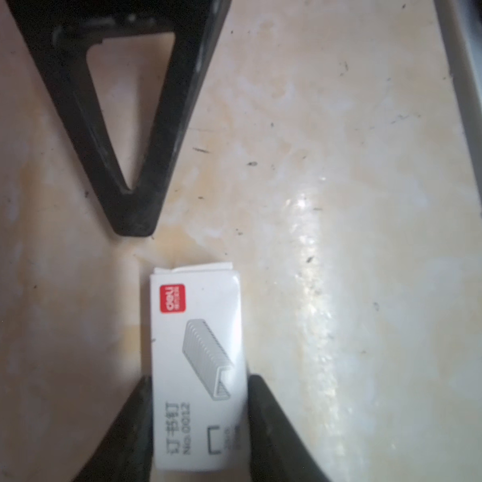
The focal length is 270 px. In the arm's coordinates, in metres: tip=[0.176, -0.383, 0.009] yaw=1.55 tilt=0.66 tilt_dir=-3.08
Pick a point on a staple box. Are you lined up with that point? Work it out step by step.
Staple box: pixel (196, 334)
Going straight down, the gripper lands at: (199, 394)
Error right in the image: about 0.000 m
Error up in the image: about 0.020 m
Image right, in the arm's axes = (cos(yaw), sin(yaw)) = (cos(1.55), sin(1.55)) = (0.021, 1.000)
Image up, in the arm's axes = (-sin(yaw), cos(yaw)) = (-1.000, 0.021)
Move = error right * image right + error up * image up = 0.000 * (0.021, 1.000) + 0.020 * (-1.000, 0.021) = (-0.020, 0.000) m
Target = tip + move = (0.176, -0.383) + (-0.020, 0.000) = (0.156, -0.383) m
Length of the move = sqrt((-0.020)^2 + 0.000^2) = 0.02000 m
Lined up (within 0.02 m)? 0.02000 >= 0.02, so no
